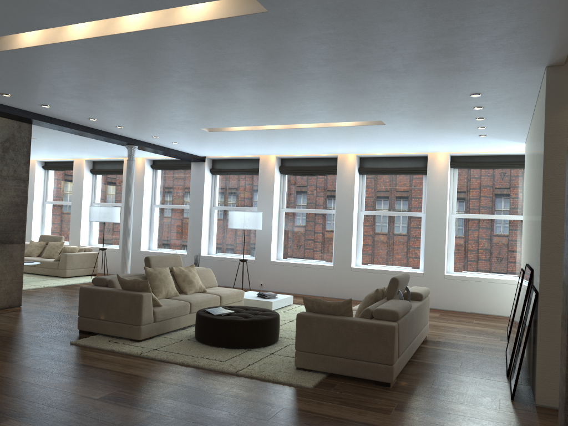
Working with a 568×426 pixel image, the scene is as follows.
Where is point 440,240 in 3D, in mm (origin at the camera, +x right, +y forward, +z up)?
(3014, 9462, -528)

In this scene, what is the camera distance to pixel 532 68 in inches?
175

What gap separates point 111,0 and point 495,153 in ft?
25.5

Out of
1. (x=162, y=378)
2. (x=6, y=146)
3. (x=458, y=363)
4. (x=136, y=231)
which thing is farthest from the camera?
(x=136, y=231)

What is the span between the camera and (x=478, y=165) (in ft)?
31.0

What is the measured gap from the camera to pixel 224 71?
494 centimetres

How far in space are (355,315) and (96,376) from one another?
9.12 feet

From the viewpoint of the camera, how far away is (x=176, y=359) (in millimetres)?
5167

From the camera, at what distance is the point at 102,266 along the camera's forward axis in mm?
11680

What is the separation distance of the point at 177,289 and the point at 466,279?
17.7 feet

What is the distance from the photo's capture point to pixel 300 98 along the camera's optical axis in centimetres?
586

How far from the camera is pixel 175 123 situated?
25.3 ft

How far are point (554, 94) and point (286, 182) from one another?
23.9 feet

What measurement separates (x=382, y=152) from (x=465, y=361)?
493 centimetres

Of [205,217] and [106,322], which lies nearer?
[106,322]

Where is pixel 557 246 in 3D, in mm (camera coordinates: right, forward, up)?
(2382, 4289, -288)

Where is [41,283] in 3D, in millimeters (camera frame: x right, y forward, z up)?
(-5139, 10418, -1486)

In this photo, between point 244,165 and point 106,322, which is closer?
point 106,322

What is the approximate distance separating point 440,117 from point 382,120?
78cm

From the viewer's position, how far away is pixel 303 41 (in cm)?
406

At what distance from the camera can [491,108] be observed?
19.4ft

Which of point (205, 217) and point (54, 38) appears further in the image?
point (205, 217)

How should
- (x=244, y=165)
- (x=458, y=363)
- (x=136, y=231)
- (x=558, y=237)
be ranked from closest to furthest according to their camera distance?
(x=558, y=237) < (x=458, y=363) < (x=244, y=165) < (x=136, y=231)
